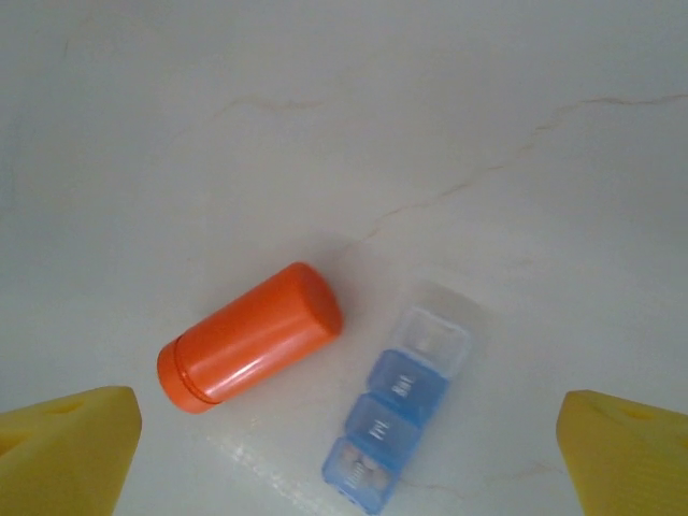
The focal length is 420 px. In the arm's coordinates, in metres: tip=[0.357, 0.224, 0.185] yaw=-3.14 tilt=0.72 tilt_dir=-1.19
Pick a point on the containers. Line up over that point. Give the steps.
Containers: pixel (400, 414)
Where the gripper would land: (428, 368)
Offset right in the picture: about -0.016 m
Offset up in the picture: about -0.025 m
Picture right, in the arm's axes = (cos(yaw), sin(yaw)) = (cos(-3.14), sin(-3.14)) = (-1.000, -0.002)
Picture up, in the arm's axes = (-sin(yaw), cos(yaw)) = (0.002, -1.000)
Move = offset right * picture right + offset up * picture up = -0.016 * (-1.000, -0.002) + (-0.025) * (0.002, -1.000) = (0.016, 0.025) m
Target = tip + move = (0.357, 0.224) + (0.016, 0.025) = (0.373, 0.249) m
Distance to move = sqrt(0.016^2 + 0.025^2) = 0.030 m
Lined up before the move (within 0.02 m)? 0.030 >= 0.02, so no
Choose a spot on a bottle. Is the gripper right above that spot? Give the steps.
Bottle: pixel (249, 334)
Where the gripper would land: (428, 368)
Offset right in the picture: about -0.095 m
Offset up in the picture: about 0.017 m
Picture right, in the arm's axes = (cos(yaw), sin(yaw)) = (cos(-3.14), sin(-3.14)) = (-1.000, -0.002)
Picture up, in the arm's axes = (-sin(yaw), cos(yaw)) = (0.002, -1.000)
Move = offset right * picture right + offset up * picture up = -0.095 * (-1.000, -0.002) + 0.017 * (0.002, -1.000) = (0.095, -0.017) m
Target = tip + move = (0.357, 0.224) + (0.095, -0.017) = (0.452, 0.207) m
Distance to move = sqrt(0.095^2 + (-0.017)^2) = 0.097 m
Lined up (within 0.02 m)? 0.097 >= 0.02, so no
